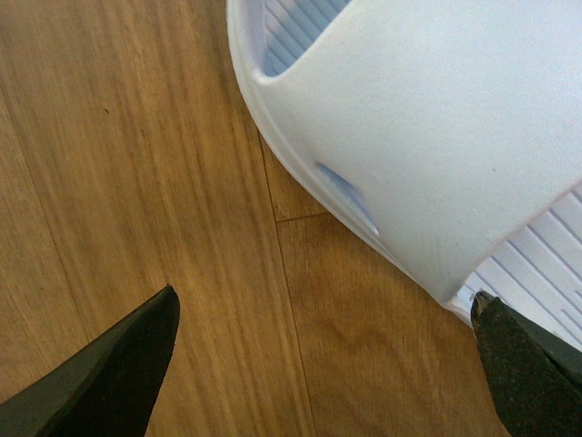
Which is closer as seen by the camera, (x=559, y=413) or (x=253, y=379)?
(x=559, y=413)

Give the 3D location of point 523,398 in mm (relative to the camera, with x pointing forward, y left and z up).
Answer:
(78, -51, -38)

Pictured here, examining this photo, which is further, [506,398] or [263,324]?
[263,324]

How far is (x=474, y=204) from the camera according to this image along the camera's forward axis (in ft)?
0.291

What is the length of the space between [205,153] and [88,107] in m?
0.054

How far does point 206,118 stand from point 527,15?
0.116 meters

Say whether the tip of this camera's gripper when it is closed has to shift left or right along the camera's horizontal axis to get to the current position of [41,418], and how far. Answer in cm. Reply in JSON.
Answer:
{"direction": "left", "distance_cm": 4.8}

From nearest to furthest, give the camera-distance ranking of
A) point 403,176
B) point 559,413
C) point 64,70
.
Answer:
1. point 559,413
2. point 403,176
3. point 64,70

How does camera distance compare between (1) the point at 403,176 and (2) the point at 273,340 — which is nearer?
(1) the point at 403,176

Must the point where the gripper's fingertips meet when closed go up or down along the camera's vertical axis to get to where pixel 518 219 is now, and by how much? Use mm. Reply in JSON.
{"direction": "up", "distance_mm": 22}

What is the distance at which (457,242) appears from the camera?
0.311 feet

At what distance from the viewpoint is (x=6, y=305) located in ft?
0.604

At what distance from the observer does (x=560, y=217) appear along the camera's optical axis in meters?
0.142

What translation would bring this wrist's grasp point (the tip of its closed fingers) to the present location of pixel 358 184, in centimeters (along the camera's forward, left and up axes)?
(0.7, -1.1, 3.3)

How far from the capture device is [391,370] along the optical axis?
17.8 cm

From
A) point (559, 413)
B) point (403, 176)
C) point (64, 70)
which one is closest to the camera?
point (559, 413)

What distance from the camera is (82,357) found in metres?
0.070

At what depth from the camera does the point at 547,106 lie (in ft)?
0.254

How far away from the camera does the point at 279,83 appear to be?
0.113 m

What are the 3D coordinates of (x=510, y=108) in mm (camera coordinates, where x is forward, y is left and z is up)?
(80, -49, 25)

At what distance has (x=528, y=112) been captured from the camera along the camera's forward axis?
3.11 inches

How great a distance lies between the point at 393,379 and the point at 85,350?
0.493 feet

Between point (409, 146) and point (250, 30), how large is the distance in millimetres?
71

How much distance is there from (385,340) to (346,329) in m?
0.020

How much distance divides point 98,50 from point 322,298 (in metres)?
0.145

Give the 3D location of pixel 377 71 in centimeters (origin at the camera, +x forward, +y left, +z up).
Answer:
(9.1, -2.2, 3.8)

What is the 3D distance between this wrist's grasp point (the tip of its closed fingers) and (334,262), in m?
0.066
